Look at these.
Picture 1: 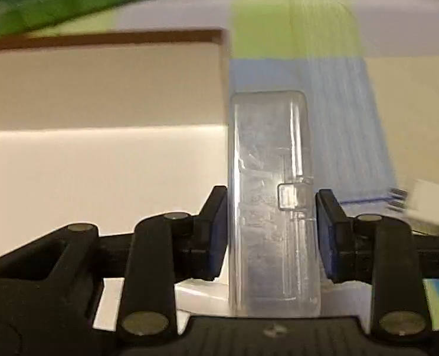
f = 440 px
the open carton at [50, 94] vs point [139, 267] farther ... The open carton at [50, 94].
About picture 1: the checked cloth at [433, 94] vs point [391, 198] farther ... The checked cloth at [433, 94].
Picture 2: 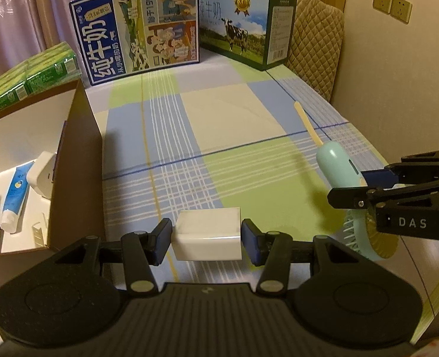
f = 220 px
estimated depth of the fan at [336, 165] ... 18.0 cm.
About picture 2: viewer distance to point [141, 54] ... 43.1 cm.
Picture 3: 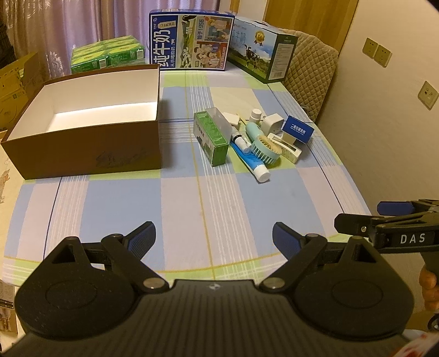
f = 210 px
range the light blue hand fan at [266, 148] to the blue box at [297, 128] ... 9.3 cm.
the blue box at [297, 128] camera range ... 41.3 cm.
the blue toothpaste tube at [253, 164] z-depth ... 40.3 cm.
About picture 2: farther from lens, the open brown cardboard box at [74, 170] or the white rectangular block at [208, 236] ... The open brown cardboard box.
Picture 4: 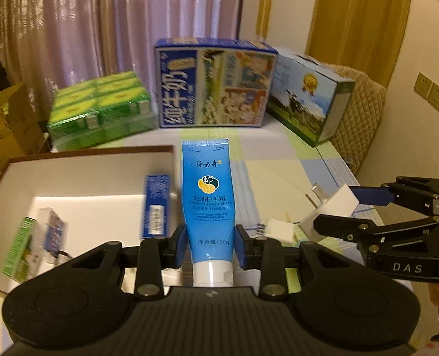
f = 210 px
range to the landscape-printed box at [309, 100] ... 50.1 cm.
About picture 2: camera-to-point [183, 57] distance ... 47.7 cm.
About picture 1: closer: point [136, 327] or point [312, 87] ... Point [136, 327].
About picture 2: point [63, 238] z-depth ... 12.4 cm.
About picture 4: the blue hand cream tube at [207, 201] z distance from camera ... 16.5 cm.
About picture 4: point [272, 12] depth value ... 70.8 cm.
